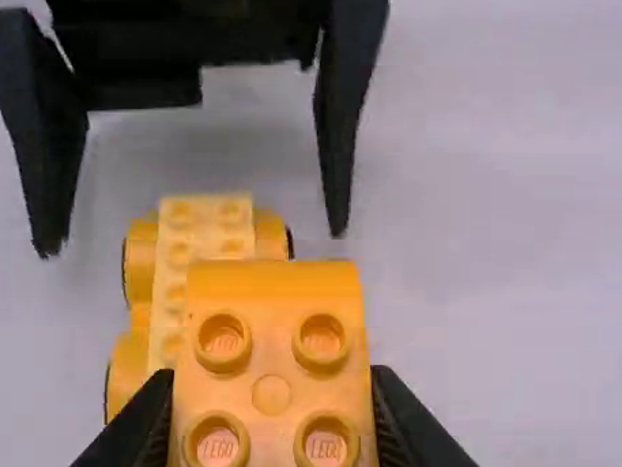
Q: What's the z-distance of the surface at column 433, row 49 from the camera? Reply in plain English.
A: The image puts the surface at column 433, row 49 at a depth of 340 mm.
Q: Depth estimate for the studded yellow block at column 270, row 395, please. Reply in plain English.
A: The studded yellow block at column 270, row 395 has a depth from the camera of 88 mm.
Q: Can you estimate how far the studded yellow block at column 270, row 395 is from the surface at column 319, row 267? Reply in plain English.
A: Measured point to point, the surface at column 319, row 267 and the studded yellow block at column 270, row 395 are 27 mm apart.
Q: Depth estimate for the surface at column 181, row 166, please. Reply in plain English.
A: The surface at column 181, row 166 is at a depth of 250 mm.
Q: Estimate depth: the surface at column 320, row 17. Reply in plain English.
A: The camera is separated from the surface at column 320, row 17 by 187 mm.
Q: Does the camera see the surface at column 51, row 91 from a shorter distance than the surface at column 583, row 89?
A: yep
